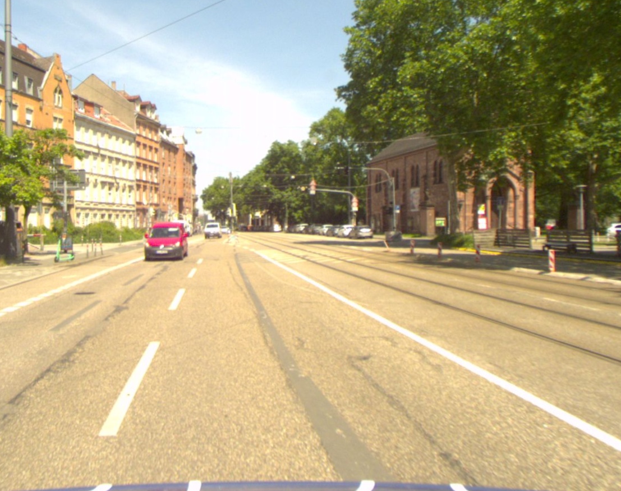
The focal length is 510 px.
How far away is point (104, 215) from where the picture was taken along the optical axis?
6194 centimetres

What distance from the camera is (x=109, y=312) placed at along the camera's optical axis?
9.39 m

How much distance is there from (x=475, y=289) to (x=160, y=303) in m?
7.64

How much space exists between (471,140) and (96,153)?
4412 centimetres

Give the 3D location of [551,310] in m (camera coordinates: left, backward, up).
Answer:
(-4.25, -10.87, -1.18)

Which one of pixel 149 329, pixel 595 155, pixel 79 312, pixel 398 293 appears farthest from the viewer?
pixel 595 155

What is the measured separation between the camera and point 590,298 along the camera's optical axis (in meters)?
12.6

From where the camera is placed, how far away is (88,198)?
189 feet

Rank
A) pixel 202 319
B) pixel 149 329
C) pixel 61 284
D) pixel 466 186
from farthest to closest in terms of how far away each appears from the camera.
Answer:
pixel 466 186 > pixel 61 284 > pixel 202 319 > pixel 149 329

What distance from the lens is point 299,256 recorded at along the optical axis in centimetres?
2572

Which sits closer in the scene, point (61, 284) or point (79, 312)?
point (79, 312)

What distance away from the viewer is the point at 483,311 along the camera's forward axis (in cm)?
1057

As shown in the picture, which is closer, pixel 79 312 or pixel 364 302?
pixel 79 312

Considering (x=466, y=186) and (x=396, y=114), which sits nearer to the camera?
(x=396, y=114)

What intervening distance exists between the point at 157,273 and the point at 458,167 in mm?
33480

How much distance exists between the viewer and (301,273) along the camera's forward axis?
668 inches

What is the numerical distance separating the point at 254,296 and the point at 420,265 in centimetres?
1072

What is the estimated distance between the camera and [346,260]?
908 inches

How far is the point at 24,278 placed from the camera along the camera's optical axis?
1597cm

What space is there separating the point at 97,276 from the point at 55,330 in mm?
8969

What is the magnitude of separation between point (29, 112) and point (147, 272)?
1565 inches

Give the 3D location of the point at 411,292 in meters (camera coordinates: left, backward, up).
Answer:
(-2.14, -12.85, -1.08)

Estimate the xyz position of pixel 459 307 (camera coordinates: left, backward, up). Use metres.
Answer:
(-2.68, -10.85, -1.19)
